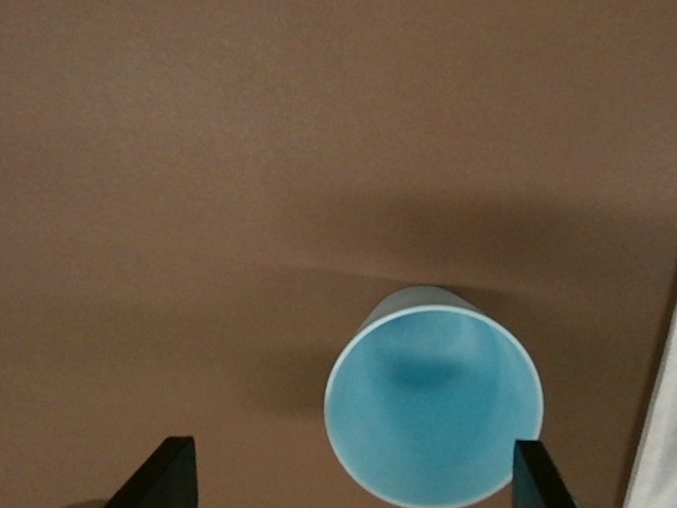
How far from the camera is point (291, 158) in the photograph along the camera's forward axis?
0.859 feet

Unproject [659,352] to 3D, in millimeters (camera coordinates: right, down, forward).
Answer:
(158, 49, 260)

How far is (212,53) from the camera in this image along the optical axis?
258 mm

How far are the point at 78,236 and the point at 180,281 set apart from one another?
0.172ft

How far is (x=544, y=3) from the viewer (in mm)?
243

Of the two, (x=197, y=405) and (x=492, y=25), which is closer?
(x=492, y=25)

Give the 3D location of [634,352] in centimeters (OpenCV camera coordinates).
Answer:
(14.6, 4.9, 26.1)

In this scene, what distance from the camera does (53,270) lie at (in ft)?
0.913

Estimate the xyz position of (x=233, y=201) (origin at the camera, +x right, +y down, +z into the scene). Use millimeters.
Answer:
(-49, -24, 267)

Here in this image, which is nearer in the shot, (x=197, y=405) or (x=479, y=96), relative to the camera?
(x=479, y=96)

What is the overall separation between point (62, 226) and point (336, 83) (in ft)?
0.479

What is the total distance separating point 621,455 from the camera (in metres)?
0.269

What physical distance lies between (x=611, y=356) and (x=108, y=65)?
0.275 meters

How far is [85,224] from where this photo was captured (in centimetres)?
27.4

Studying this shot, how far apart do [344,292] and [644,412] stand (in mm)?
163

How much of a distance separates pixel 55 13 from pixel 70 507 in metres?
0.241

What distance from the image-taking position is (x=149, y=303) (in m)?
0.277

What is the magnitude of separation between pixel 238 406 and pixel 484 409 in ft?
0.399

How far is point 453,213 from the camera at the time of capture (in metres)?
0.259

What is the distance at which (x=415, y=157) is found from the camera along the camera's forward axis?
0.844 ft
